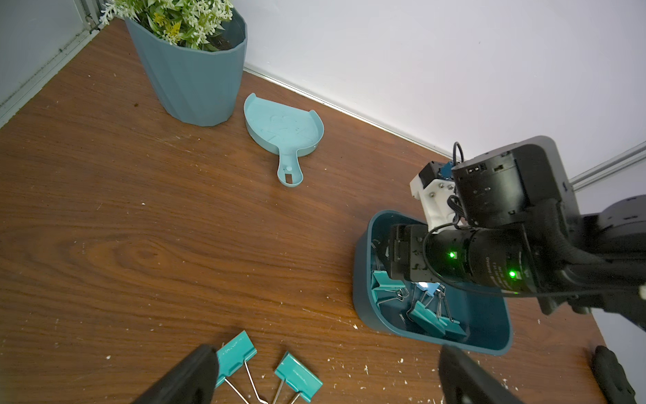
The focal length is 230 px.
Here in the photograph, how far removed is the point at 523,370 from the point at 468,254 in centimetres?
36.1

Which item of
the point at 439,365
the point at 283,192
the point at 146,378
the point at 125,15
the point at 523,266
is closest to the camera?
the point at 439,365

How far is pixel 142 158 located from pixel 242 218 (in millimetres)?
152

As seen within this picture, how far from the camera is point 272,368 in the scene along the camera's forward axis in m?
0.256

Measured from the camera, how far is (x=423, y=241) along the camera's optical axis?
27.0 centimetres

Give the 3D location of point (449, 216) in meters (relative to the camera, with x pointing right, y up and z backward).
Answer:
(0.145, -0.016, -0.263)

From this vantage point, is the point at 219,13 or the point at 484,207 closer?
the point at 484,207

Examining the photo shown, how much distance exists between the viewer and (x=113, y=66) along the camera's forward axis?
371 millimetres

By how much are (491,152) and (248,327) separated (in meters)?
0.297

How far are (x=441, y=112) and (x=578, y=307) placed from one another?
0.486 m

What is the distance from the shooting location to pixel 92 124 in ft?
1.041

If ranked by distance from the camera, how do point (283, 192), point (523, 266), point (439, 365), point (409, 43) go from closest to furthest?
point (439, 365), point (523, 266), point (283, 192), point (409, 43)

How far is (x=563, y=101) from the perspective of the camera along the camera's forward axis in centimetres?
51.2

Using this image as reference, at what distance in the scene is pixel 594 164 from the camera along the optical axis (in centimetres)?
64.6

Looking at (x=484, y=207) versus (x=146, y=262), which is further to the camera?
(x=146, y=262)

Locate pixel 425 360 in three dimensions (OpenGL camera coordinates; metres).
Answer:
(0.151, -0.219, -0.327)

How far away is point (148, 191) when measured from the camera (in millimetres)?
301

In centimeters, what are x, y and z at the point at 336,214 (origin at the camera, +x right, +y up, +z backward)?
(2.2, -2.2, -39.3)

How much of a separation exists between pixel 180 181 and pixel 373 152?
0.371 metres

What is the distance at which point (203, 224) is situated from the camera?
307mm

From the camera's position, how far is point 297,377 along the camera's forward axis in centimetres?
25.3

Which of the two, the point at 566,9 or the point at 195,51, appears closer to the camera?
the point at 195,51

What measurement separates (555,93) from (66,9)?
2.944 ft
